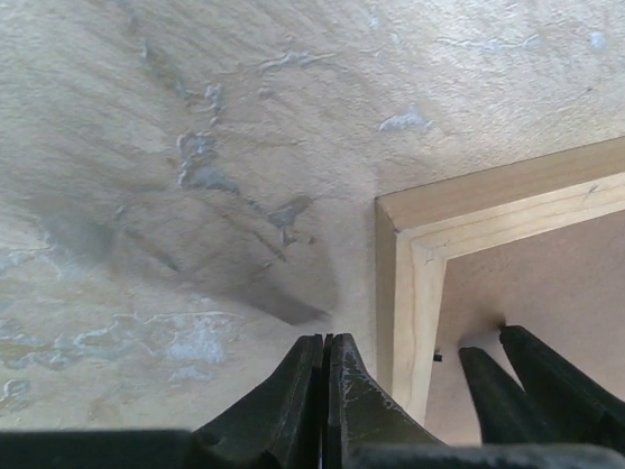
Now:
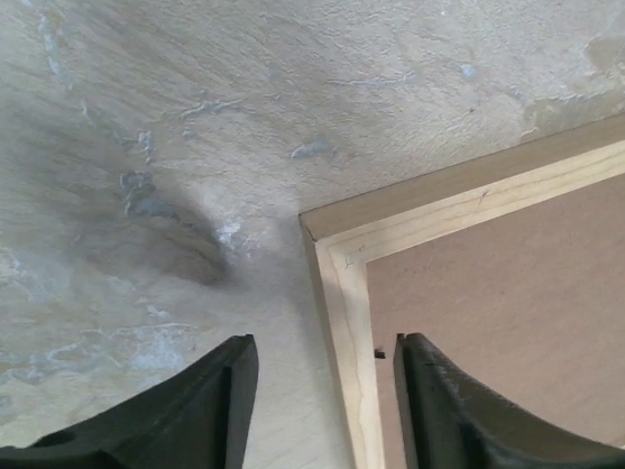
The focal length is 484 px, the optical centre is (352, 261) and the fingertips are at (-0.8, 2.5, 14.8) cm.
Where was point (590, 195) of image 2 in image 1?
out of view
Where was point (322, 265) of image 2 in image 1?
[400, 259]
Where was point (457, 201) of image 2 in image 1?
[561, 196]
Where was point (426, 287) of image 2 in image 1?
[498, 287]
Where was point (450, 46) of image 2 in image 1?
[585, 7]
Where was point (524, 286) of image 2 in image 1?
[596, 291]
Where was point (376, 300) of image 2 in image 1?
[445, 299]
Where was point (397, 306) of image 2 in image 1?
[464, 306]
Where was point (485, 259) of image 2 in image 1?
[565, 260]
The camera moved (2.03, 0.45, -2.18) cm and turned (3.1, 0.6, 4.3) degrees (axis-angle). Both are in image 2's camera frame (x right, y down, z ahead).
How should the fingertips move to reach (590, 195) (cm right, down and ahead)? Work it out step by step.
Same point in image 1: out of view, so can't triangulate
Estimated depth ≈ 18.7 cm
Right of the camera = (x − centre x) × depth / focal length = (590 − 352) × 18.7 / 484 = 9.2 cm
Down from the camera = (y − centre y) × depth / focal length = (195 − 261) × 18.7 / 484 = -2.6 cm
Offset = (right, down, depth) − fingertips = (9.2, -2.6, 18.7) − (-0.8, 2.5, 14.8) = (10.0, -5.1, 3.9) cm
Between the fingers? no
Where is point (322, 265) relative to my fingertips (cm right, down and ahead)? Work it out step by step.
Same point in image 1: (400, 259)
Lens distortion: small
Corrected for the turn = (400, 259) rotated by (-3.1, -0.6, -4.3) degrees = (396, 282)
Parallax in x = 396 − 322 = 74 px
Pixels from centre = 396 − 352 = 44 px
Depth = (focal length × move right − pixels from centre × move ahead) / parallax = (484 × 2.03 − 44 × (-2.18)) / 74 = (982.52 − (-95.92)) / 74 = 1078.44 / 74 = 14.6 cm
Right of the camera = (x − centre x) × depth / focal length = (322 − 352) × 14.6 / 484 = -0.9 cm
Down from the camera = (y − centre y) × depth / focal length = (265 − 261) × 14.6 / 484 = 0.1 cm
Offset = (right, down, depth) − fingertips = (-0.9, 0.1, 14.6) − (-0.8, 2.5, 14.8) = (-0.1, -2.4, -0.2) cm
Between the fingers? no
